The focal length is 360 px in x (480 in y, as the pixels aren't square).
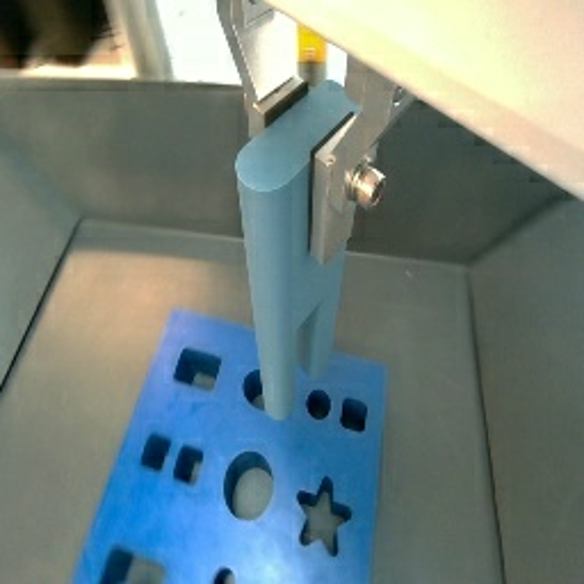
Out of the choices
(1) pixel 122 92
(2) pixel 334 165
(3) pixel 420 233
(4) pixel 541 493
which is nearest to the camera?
(2) pixel 334 165

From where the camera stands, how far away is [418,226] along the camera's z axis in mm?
437

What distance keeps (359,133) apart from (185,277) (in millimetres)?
390

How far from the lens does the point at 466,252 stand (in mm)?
443

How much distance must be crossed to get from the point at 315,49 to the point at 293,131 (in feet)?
1.035

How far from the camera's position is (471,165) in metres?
0.386

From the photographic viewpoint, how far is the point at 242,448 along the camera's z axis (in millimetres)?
321

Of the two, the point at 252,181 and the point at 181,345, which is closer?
the point at 252,181

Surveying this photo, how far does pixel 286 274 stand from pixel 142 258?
0.391m

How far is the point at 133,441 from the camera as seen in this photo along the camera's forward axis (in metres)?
0.326

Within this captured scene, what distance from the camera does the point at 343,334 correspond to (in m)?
0.420

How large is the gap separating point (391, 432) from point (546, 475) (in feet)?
0.437

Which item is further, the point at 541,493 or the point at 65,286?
the point at 65,286

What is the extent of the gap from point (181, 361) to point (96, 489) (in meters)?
0.129

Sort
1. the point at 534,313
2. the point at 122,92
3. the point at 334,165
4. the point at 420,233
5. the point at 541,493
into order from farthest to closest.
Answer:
the point at 420,233 > the point at 122,92 > the point at 534,313 > the point at 541,493 > the point at 334,165

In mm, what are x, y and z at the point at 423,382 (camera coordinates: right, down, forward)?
(152, 75, 391)

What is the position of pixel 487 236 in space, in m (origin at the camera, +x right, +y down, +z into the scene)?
(0.243, -0.050, 0.426)

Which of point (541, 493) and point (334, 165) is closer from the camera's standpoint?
point (334, 165)

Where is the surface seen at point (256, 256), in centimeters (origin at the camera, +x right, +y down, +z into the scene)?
(-1.1, -1.0, 13.5)

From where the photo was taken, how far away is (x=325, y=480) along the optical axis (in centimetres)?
31.3

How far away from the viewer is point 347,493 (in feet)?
0.985

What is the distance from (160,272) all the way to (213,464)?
22.7 centimetres

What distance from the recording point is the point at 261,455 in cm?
31.8
